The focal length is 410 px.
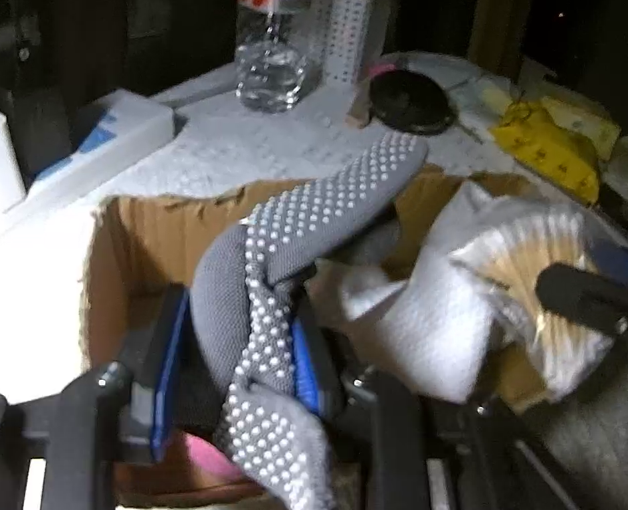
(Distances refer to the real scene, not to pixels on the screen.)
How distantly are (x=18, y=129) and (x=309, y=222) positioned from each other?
0.638 feet

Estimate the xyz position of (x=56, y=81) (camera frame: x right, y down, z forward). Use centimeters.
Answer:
(-15.6, -10.4, 19.8)

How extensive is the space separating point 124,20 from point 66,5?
67mm

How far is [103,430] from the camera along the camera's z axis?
64 mm

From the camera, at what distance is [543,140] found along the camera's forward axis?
0.358 m

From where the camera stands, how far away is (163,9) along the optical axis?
13.93 inches

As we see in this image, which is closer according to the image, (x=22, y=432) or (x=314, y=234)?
(x=22, y=432)

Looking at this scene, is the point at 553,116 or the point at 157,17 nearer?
the point at 157,17

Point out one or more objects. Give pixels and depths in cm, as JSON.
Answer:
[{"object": "cardboard box", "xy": [155, 246], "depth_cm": 18.5}]

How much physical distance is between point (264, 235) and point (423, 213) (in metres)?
0.145

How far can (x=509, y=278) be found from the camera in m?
0.142

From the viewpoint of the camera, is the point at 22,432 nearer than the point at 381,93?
Yes

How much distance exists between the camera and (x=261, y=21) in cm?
31.1

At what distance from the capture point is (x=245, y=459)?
0.277ft

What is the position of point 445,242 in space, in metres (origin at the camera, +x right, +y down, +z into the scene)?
(0.051, -0.003, 0.153)

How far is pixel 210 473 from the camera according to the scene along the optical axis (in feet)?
0.497

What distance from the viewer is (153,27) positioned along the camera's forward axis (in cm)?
35.9

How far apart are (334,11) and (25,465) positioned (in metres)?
0.457
